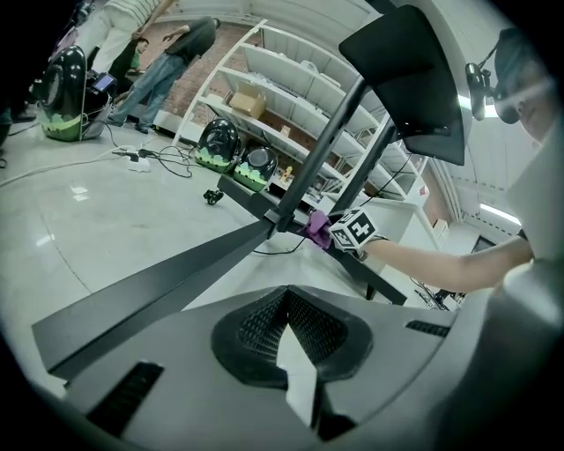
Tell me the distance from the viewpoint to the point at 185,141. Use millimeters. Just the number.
1325
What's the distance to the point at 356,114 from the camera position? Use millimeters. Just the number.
1224
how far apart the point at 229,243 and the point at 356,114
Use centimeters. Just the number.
195.1
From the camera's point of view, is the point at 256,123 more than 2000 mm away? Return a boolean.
False
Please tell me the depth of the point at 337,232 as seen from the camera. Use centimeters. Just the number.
30.0
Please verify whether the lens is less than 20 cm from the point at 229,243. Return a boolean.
True
